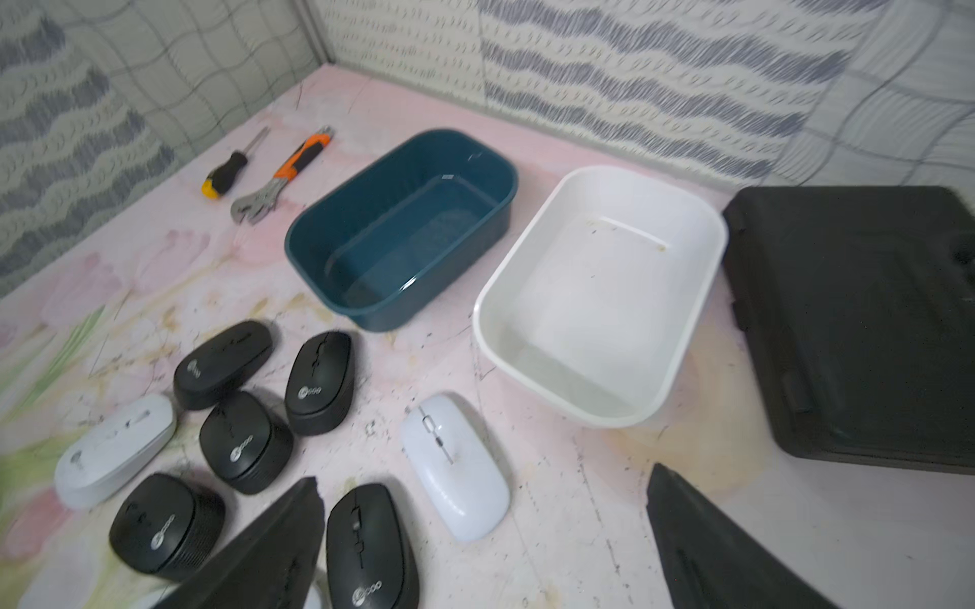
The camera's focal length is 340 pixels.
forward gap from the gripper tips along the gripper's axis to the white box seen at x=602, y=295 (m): 0.260
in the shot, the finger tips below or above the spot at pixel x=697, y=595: above
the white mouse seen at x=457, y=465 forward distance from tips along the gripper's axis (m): 0.127
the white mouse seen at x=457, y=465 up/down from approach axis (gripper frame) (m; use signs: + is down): 0.147
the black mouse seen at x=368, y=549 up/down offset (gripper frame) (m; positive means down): 0.180
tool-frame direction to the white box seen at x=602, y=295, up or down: down
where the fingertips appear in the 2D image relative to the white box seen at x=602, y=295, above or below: below
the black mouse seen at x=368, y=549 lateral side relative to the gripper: left
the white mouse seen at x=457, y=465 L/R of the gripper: left
